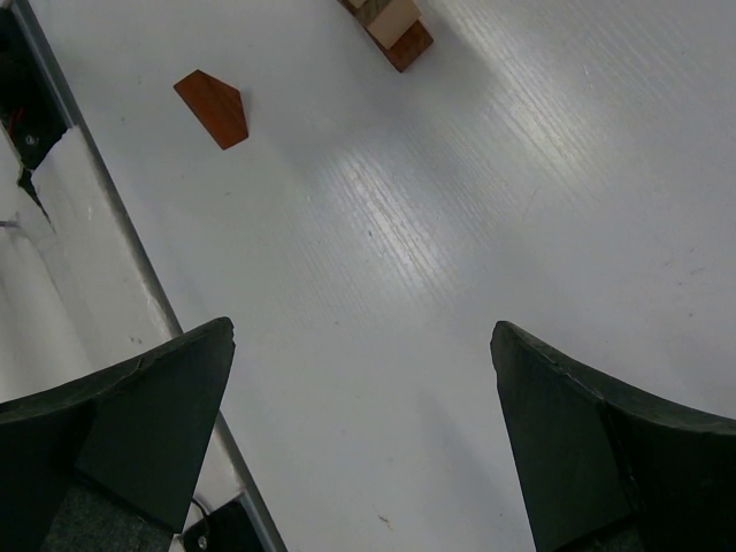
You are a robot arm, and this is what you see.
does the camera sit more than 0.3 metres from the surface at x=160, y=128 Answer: Yes.
